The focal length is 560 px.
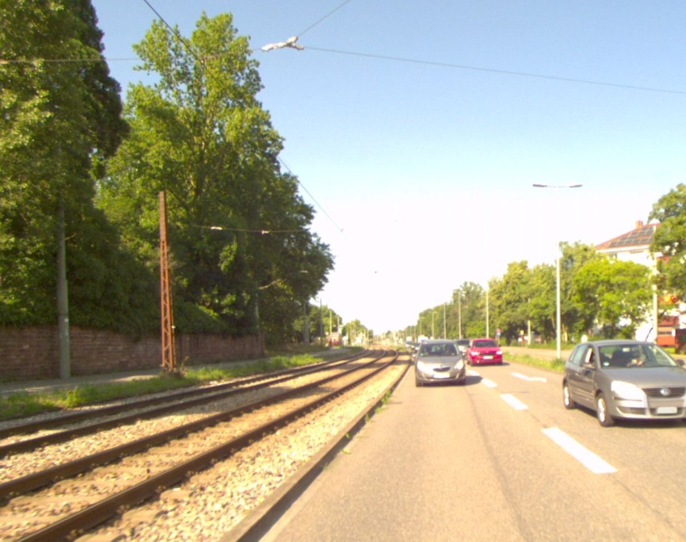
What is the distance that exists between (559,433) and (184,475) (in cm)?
619

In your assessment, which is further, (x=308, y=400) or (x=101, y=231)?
(x=101, y=231)

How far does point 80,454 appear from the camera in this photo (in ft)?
29.2

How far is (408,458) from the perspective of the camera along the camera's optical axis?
7.60 meters

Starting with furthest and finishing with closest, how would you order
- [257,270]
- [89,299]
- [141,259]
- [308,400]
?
[257,270] → [141,259] → [89,299] → [308,400]

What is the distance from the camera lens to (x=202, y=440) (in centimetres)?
989

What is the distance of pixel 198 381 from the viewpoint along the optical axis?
70.9 ft

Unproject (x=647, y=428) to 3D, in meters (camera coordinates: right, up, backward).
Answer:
(5.55, -2.82, -9.07)

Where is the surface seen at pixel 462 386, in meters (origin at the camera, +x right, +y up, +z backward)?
(4.37, -4.13, -19.26)

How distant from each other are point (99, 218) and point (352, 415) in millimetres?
19576

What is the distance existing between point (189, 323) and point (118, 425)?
69.3 feet

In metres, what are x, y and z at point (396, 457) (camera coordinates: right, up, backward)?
(0.81, -2.69, -7.76)

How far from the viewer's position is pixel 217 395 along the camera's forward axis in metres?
18.2

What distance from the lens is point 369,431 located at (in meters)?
10.3

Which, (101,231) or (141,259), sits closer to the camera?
(101,231)

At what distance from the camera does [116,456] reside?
8755mm

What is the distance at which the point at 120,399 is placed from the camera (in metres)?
16.8

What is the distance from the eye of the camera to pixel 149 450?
28.5 ft

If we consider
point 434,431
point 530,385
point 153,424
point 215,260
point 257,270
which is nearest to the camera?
point 434,431

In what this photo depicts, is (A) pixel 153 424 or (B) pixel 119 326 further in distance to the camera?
(B) pixel 119 326

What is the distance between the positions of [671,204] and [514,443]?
34.5 meters

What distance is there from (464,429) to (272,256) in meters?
42.1

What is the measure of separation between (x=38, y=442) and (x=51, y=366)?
46.0ft
